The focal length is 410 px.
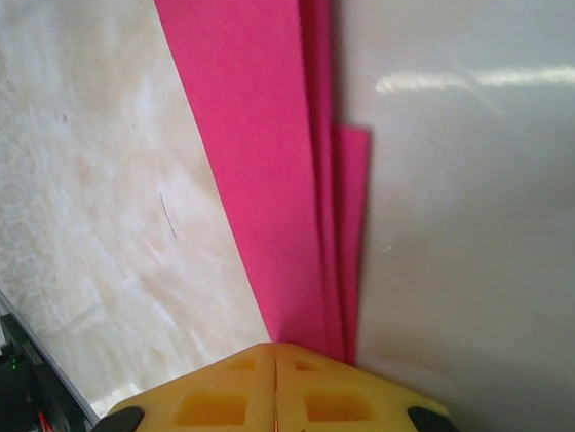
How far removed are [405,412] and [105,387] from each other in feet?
0.606

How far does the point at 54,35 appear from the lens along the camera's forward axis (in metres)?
0.143

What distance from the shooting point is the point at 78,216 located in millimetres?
168

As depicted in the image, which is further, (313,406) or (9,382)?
(9,382)

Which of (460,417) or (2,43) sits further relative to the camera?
(2,43)

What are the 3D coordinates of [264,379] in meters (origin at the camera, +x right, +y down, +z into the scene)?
(-0.004, 0.029, 0.073)

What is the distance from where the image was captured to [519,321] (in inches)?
2.17

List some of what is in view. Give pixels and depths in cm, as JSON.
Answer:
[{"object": "folded pink paper", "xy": [256, 124], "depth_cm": 7.8}]

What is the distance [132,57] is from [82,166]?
2.45 inches

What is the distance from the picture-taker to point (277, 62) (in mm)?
69

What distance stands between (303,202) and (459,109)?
3.1 centimetres

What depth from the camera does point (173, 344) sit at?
5.18 inches

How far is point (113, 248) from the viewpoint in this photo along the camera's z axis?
0.488 ft

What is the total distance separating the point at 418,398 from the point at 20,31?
0.204m

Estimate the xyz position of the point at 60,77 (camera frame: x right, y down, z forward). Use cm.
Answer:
(-8.6, -5.2, 14.9)

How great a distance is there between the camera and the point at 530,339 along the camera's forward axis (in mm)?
55

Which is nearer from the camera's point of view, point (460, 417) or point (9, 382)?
point (460, 417)

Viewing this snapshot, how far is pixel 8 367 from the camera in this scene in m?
0.312
